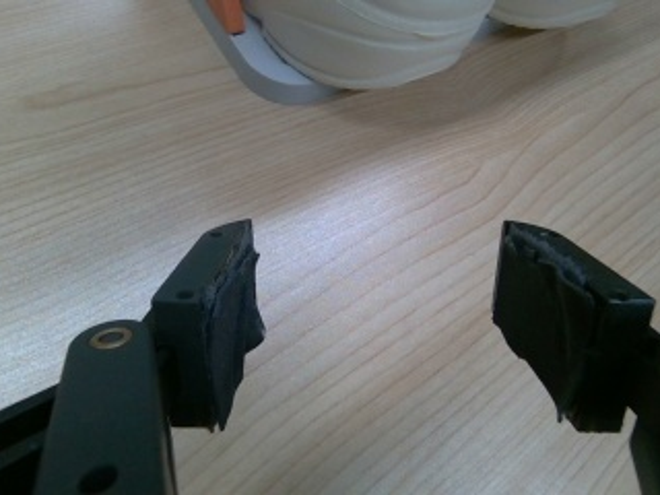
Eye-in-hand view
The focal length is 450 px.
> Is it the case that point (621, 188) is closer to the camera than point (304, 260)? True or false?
false
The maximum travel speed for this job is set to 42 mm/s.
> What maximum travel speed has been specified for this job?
The maximum travel speed is 42 mm/s.
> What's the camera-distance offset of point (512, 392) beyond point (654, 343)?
9.1 cm
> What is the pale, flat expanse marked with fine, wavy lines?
It is a surface with a light wood-grain finish.
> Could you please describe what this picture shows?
The picture shows two black gripper fingers held open above a light wood-grain surface, with rounded cream-coloured objects, a grey base and a small orange piece at the top.
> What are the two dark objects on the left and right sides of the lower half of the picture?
Gripper fingers
